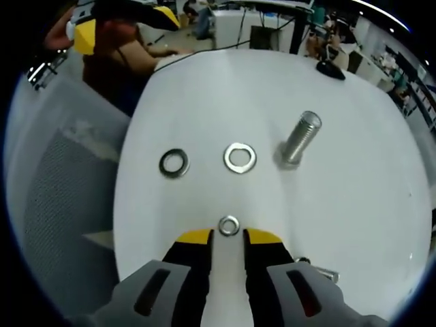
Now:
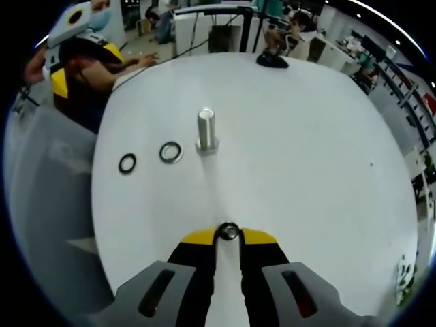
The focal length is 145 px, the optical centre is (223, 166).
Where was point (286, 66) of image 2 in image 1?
[343, 78]
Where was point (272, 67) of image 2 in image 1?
[331, 76]
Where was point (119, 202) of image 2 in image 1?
[152, 214]
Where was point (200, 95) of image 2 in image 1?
[266, 92]
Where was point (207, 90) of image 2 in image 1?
[273, 88]
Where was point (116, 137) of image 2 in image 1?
[156, 125]
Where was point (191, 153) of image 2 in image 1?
[262, 163]
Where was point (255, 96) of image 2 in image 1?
[323, 106]
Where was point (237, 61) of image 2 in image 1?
[296, 64]
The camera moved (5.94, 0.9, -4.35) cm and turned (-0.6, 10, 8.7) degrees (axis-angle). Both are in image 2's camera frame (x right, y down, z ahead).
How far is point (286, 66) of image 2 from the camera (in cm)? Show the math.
Match in image 1: (343, 78)
Lens distortion: too large to triangulate
Depth ≈ 34.0 cm
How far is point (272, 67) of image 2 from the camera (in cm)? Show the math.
Match in image 1: (331, 76)
Lens distortion: too large to triangulate
Depth ≈ 33.6 cm
